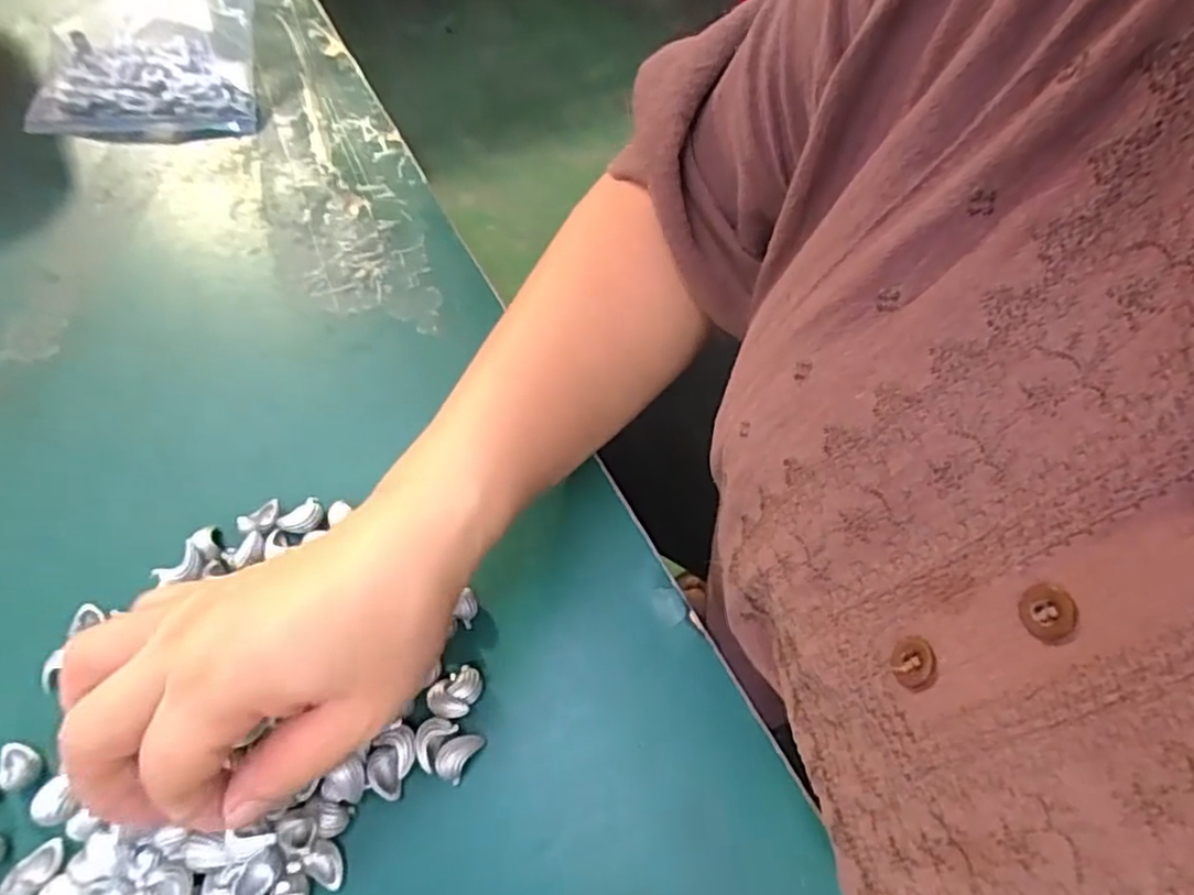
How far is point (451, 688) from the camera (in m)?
0.28
